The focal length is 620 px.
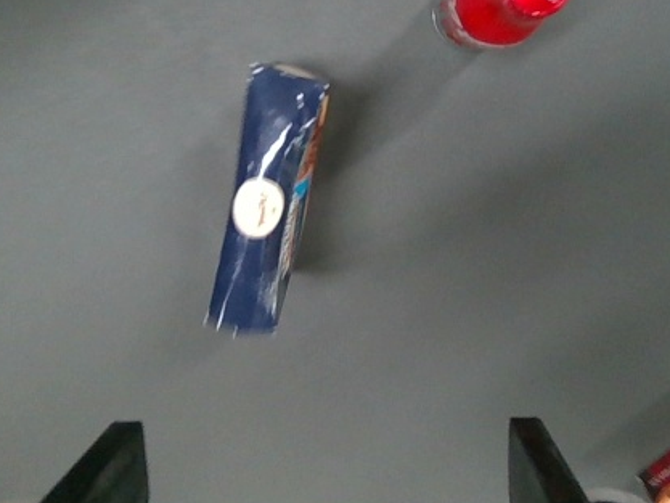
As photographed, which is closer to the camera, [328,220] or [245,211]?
[245,211]

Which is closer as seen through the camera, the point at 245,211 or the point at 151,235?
the point at 245,211

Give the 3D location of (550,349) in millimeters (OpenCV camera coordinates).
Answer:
(149, 67, 426)

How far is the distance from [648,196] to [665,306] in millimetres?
78

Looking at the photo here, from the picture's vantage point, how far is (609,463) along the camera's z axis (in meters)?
0.446

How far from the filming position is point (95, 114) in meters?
0.381

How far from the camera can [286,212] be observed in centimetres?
30.5

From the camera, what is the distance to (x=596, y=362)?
0.427m

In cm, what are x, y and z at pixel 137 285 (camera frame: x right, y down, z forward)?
(-12.8, 2.2, 41.5)

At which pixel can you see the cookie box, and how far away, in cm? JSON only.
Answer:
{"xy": [272, 198], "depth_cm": 29.7}

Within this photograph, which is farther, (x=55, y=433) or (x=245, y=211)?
(x=55, y=433)

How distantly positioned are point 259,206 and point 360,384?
0.619 ft

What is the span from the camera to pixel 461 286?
41.6 cm

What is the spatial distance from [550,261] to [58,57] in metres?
0.333

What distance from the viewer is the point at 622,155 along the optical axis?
38.7cm

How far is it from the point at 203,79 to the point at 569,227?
0.823 ft

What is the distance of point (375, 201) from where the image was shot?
40.0 cm

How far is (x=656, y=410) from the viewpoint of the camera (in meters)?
0.433
